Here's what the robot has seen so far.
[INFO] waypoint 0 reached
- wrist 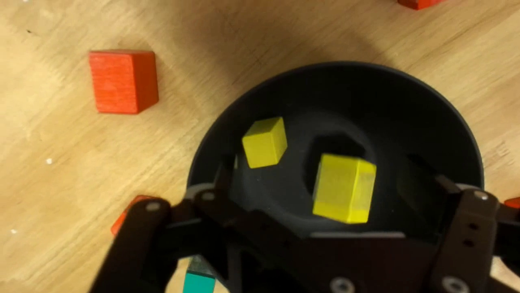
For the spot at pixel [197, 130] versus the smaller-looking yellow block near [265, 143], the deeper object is the spot at pixel [197, 130].
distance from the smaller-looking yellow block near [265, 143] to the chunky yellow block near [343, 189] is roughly 2.4 inches
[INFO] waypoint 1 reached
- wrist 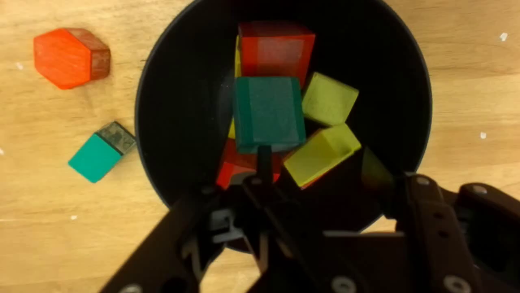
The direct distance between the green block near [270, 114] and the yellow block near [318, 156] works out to 2.0 inches.
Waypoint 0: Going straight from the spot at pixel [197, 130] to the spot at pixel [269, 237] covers 6.1 inches.
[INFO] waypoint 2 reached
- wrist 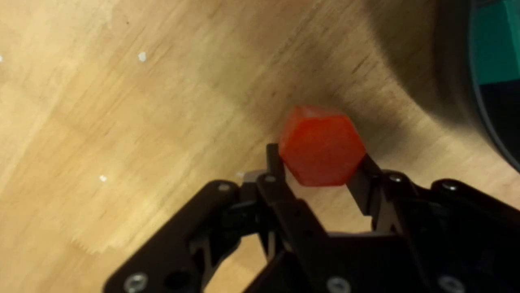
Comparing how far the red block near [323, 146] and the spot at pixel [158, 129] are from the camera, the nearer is the red block near [323, 146].
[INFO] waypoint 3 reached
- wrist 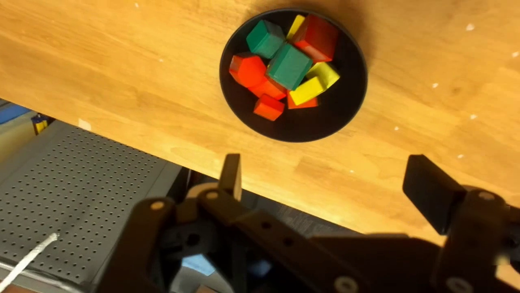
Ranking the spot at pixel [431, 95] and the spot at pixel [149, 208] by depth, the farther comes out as the spot at pixel [431, 95].
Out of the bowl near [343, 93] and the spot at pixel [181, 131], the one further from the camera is the spot at pixel [181, 131].
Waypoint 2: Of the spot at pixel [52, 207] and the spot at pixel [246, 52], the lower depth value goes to the spot at pixel [246, 52].
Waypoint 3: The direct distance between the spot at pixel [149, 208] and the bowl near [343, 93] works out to 12.7 inches.
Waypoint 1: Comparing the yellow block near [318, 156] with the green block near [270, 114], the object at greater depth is the yellow block.
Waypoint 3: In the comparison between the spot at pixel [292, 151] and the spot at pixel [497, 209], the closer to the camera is the spot at pixel [497, 209].
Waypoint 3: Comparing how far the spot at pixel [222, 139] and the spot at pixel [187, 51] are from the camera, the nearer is the spot at pixel [187, 51].
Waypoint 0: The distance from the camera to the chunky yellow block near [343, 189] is 7.7 inches.
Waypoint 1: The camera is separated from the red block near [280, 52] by 6.6 inches.
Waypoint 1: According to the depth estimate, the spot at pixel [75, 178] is 9.8 inches from the camera.
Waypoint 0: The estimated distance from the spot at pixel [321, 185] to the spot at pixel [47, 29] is 8.6 inches.
